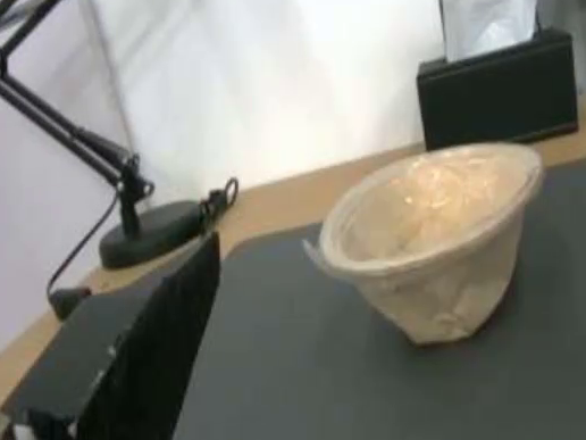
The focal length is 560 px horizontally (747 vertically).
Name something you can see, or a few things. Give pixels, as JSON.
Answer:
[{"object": "bowl", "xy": [434, 234]}]

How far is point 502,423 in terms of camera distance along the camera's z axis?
0.939ft

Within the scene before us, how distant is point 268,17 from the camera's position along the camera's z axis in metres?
0.873

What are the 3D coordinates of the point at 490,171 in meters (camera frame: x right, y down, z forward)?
(0.160, -0.030, 0.430)

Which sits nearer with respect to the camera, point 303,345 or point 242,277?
point 303,345

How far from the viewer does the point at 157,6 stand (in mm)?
905

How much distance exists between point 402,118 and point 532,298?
1.672 ft

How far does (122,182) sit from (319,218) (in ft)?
0.940

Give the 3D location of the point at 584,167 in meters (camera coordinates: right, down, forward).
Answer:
(0.303, -0.042, 0.536)

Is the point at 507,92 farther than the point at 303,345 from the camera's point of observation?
Yes

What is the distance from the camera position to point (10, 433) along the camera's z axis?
0.081 meters

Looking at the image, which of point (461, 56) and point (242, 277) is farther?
point (461, 56)

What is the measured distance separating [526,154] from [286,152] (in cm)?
54.3

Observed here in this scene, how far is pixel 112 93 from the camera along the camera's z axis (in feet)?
3.068

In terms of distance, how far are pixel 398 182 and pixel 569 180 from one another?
0.669ft

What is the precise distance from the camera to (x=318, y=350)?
1.372ft

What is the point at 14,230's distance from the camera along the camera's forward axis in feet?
3.396

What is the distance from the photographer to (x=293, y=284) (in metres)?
0.534
